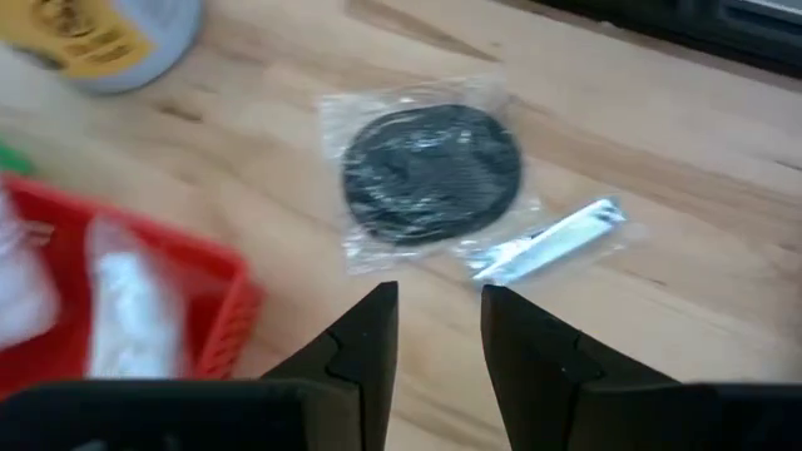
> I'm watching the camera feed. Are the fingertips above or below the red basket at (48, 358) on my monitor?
The fingertips appear above the red basket at (48, 358) in the image.
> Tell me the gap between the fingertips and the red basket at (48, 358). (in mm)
The gap is 227 mm.
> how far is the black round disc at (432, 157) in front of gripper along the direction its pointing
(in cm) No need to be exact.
Roughly 12 cm.
